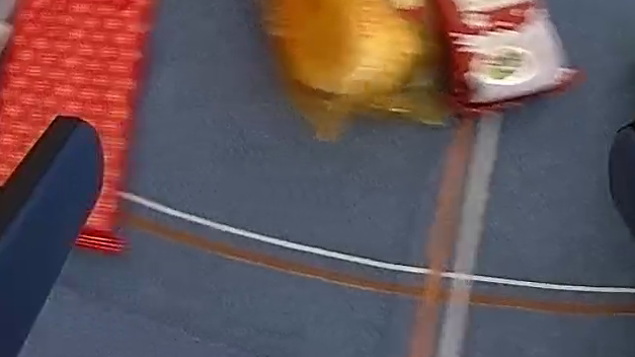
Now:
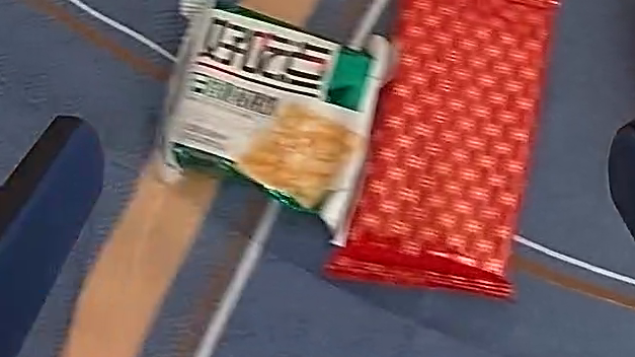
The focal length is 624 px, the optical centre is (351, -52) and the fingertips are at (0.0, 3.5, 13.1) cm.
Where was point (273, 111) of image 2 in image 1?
out of view
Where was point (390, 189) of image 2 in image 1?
[2, 153]
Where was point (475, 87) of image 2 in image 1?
[74, 57]
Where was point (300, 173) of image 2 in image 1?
out of view
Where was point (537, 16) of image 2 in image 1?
out of view
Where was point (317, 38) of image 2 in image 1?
out of view
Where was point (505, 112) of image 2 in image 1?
[101, 76]
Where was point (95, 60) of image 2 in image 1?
out of view
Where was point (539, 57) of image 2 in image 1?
[136, 23]
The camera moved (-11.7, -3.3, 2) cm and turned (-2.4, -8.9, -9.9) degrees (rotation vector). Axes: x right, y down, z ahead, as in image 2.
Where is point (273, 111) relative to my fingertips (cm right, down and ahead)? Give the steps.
In image 1: out of view, so can't triangulate
Depth by eye ≈ 18.7 cm
Right of the camera = (x - centre x) * depth / focal length = (273 - 351) * 18.7 / 624 = -2.3 cm
Down from the camera = (y - centre y) * depth / focal length = (111 - (-52)) * 18.7 / 624 = 4.9 cm
From the fingertips = (right, down, depth) - fingertips = (-2.3, 4.9, 18.7) - (0.0, 3.5, 13.1) = (-2.3, 1.4, 5.6) cm
Between the fingers? no
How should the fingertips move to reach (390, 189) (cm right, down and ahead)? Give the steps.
In image 1: (2, 153)
Lens distortion: too large to triangulate
Depth by eye ≈ 19.2 cm
Right of the camera ≈ 1.3 cm
Down from the camera ≈ 7.8 cm
From the fingertips = (right, down, depth) - fingertips = (1.3, 7.8, 19.2) - (0.0, 3.5, 13.1) = (1.3, 4.3, 6.1) cm
Between the fingers? no
